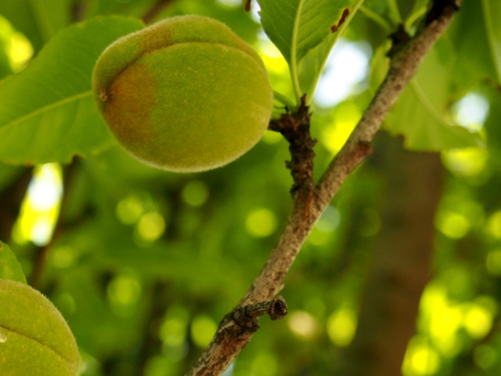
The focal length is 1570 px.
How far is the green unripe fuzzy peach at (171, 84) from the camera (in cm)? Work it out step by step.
Endpoints: (93, 91), (273, 91)
True size ~ 4.7 cm
Apparent size = 273 - 93 = 180 px
Distance from the camera = focal length * true size / apparent size = 1570 * 4.7 / 180 = 41.0 cm
